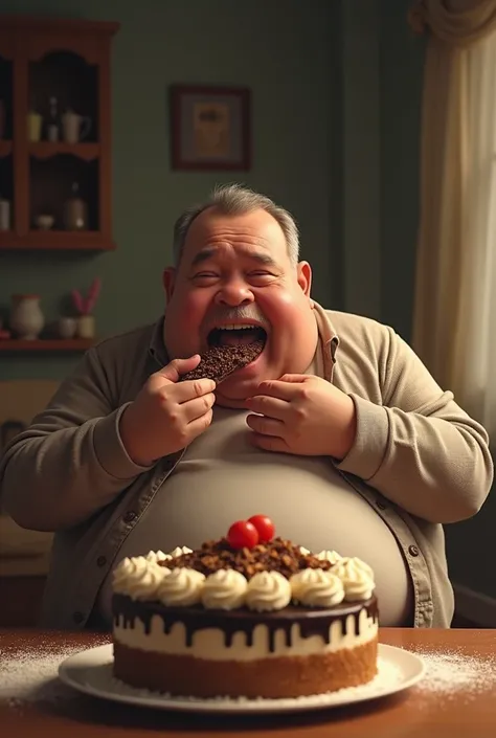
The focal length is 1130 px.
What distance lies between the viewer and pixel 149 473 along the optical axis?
176 cm

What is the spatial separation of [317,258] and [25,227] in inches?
51.6

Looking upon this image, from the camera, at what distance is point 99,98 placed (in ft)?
15.6

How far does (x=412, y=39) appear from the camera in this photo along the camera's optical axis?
15.0ft

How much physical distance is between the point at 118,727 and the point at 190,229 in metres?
1.09

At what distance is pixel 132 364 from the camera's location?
1991 mm

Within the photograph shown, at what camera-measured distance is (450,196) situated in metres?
4.00

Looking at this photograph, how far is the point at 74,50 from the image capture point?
4.69 meters

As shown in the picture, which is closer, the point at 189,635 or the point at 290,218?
the point at 189,635

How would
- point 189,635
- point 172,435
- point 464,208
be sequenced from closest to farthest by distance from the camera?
point 189,635
point 172,435
point 464,208

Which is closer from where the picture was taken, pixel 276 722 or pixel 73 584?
pixel 276 722

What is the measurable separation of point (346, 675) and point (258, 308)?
0.88m

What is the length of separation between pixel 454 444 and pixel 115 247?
3.20 meters

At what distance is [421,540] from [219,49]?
3.66m

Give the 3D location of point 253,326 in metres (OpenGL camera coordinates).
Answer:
(0.01, 0.07, -1.88)

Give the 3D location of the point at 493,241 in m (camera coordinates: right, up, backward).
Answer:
(0.83, 0.43, -3.81)

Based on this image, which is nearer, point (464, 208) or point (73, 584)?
point (73, 584)

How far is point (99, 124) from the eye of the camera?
4.74 m

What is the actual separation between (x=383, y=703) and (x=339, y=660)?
3.1 inches

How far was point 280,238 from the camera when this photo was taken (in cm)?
198

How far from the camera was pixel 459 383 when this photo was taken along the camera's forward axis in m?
3.91

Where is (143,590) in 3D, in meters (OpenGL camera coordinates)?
(-0.10, -0.22, -1.12)

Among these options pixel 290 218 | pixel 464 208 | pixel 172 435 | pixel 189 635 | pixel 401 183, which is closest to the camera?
pixel 189 635
